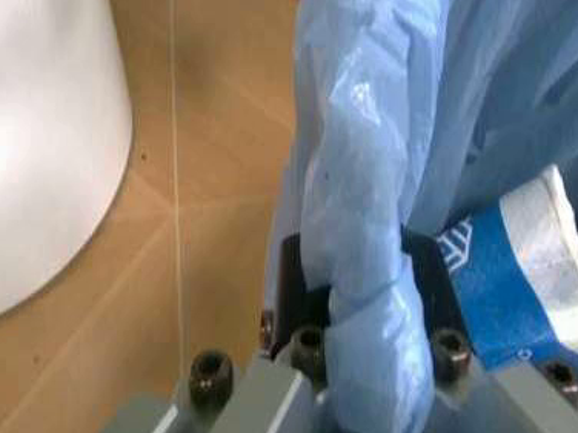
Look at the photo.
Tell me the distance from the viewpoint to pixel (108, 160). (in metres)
0.494 m.

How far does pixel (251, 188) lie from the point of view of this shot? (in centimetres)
Around 54.7 cm.

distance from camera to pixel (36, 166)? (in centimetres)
39.9 cm or so.

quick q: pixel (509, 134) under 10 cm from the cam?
no

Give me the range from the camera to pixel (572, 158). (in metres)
0.198 m from the camera.

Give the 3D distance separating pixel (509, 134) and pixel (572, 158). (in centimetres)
The distance is about 2.8 cm.

